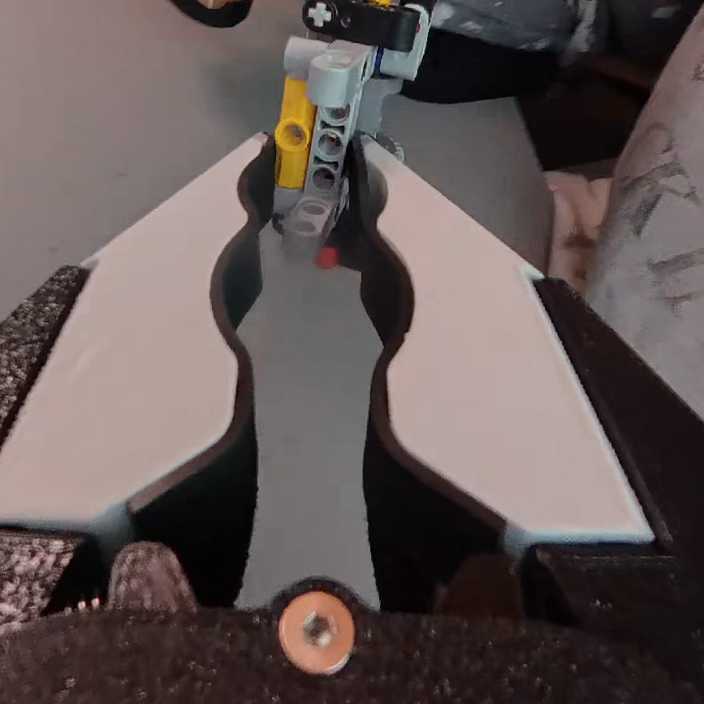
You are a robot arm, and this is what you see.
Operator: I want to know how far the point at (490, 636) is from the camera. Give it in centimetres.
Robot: That's 5.8 centimetres.
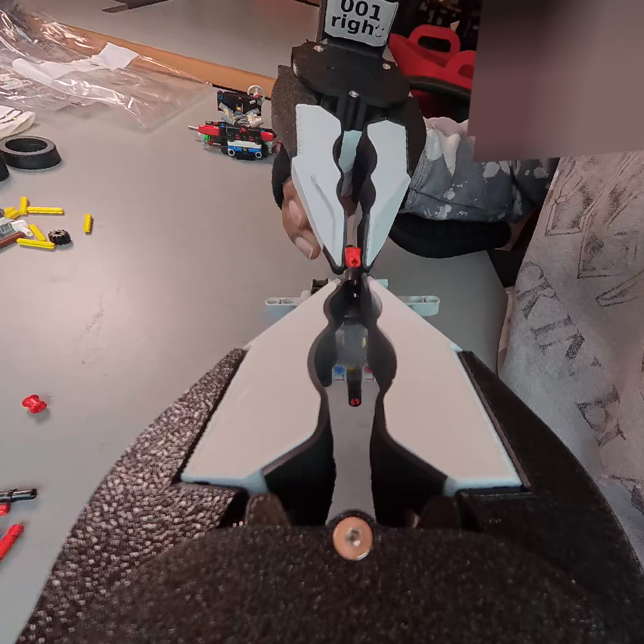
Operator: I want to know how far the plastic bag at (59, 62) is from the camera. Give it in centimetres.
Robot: That's 48.5 centimetres.
